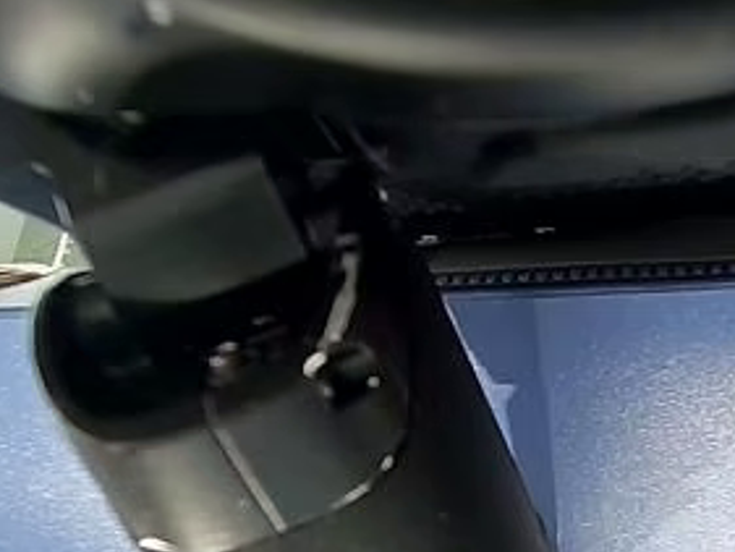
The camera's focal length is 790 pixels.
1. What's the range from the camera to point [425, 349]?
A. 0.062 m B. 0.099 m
A. 0.062 m
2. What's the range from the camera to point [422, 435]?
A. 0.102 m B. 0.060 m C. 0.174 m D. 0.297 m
B. 0.060 m
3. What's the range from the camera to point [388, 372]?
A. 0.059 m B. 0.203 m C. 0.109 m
A. 0.059 m
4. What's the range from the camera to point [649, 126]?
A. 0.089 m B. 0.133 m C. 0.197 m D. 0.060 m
D. 0.060 m
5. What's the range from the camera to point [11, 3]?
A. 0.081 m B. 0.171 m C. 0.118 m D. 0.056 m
D. 0.056 m
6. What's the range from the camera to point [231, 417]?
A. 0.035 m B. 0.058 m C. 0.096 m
B. 0.058 m
